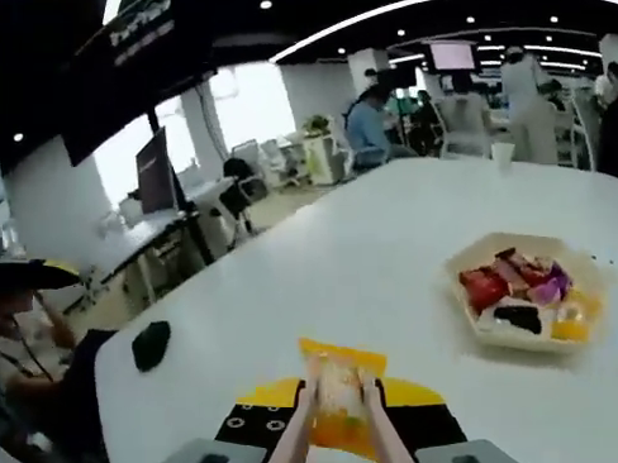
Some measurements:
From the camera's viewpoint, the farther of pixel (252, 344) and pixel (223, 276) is pixel (223, 276).
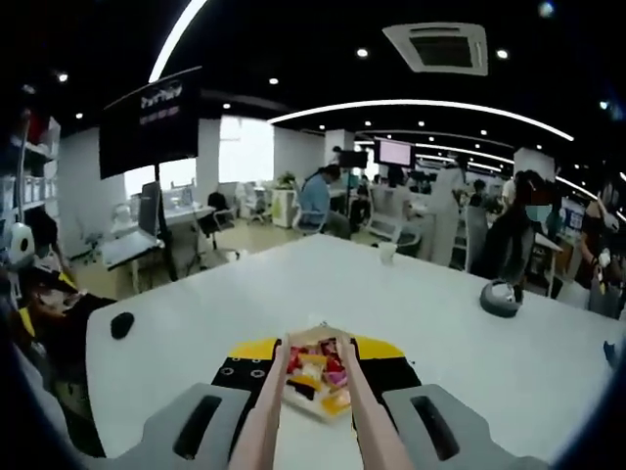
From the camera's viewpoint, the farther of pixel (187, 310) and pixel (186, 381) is pixel (187, 310).
